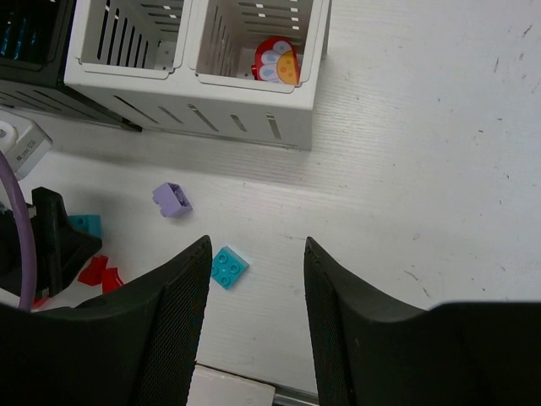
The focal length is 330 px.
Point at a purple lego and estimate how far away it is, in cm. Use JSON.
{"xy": [170, 196], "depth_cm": 33.7}
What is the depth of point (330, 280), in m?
0.095
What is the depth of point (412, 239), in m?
0.338
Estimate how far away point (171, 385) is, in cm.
9.1
